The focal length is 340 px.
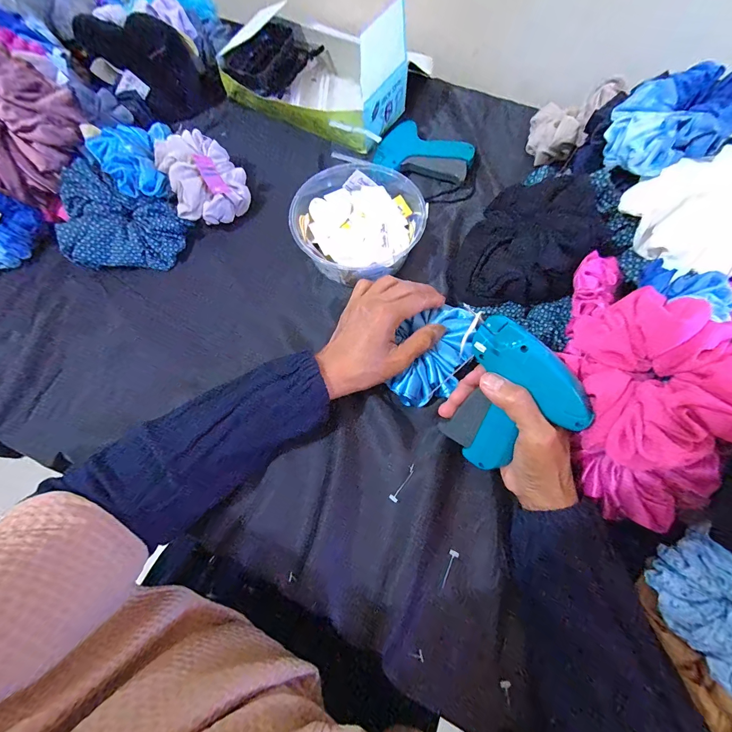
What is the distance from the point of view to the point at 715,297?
24.5 centimetres

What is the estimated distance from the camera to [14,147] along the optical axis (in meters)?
0.37

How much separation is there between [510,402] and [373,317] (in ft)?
0.44

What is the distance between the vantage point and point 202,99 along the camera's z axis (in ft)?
1.67

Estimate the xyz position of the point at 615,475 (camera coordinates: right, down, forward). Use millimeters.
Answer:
(193, 85, 266)

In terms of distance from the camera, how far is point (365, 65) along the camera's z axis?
1.299ft

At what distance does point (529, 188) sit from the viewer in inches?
14.02

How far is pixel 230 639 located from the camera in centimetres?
28.4

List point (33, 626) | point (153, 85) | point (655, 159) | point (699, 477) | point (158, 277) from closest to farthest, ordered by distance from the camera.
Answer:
point (33, 626), point (699, 477), point (655, 159), point (158, 277), point (153, 85)

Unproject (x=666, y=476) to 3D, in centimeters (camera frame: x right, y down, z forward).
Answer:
(20.8, 7.7, 23.8)

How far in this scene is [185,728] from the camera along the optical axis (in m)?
0.18

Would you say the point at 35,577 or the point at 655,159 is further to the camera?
the point at 655,159

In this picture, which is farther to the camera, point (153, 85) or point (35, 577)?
point (153, 85)

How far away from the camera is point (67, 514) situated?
24.3cm

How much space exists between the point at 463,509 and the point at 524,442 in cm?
10.1

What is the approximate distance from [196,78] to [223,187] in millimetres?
239

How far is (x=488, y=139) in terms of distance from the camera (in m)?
0.49

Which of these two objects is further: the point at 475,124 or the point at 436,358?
the point at 475,124

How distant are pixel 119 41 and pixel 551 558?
77.0cm

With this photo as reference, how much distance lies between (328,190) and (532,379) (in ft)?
1.00

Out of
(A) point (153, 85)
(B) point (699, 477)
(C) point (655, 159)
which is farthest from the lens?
(A) point (153, 85)

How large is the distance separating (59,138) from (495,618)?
65.4 cm

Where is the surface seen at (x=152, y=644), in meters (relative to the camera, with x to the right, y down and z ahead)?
(-0.152, 0.199, 0.245)
